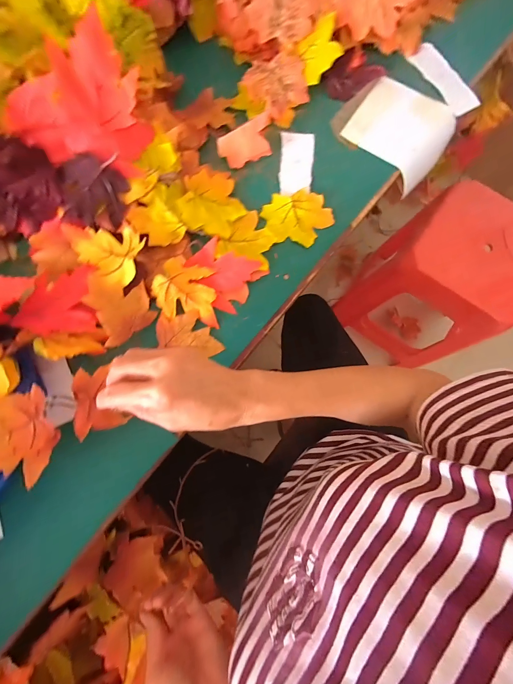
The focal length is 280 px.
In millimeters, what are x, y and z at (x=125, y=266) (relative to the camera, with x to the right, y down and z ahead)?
(-153, -88, 330)

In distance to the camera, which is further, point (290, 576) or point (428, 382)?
point (428, 382)

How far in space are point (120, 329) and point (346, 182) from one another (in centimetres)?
40.1

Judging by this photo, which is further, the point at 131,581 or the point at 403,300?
the point at 403,300

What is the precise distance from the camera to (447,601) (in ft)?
0.48

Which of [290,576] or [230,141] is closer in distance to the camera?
[290,576]

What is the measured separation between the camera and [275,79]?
0.42 metres

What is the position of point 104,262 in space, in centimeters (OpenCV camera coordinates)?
(-18.1, -9.5, 33.6)

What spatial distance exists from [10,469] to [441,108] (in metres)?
0.74

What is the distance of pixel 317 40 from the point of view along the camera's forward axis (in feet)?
1.33

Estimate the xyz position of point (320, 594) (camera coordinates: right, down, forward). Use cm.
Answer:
(4.6, 18.0, 20.2)

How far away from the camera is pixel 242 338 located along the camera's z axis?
35.4cm

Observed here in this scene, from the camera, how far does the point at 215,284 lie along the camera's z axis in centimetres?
36.1

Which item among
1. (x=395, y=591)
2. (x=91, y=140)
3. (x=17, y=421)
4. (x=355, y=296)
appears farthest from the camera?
(x=355, y=296)

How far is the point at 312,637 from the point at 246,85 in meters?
0.62

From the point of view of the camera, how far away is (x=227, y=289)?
0.36m

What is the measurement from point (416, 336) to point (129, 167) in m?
1.10

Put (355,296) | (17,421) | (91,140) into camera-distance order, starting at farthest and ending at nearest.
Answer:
(355,296) → (91,140) → (17,421)

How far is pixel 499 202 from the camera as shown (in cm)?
66.5

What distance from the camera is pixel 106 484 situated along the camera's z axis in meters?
0.42

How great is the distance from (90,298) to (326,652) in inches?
13.90

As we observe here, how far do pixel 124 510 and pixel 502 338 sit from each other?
134.2cm

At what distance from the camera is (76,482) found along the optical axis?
372 mm
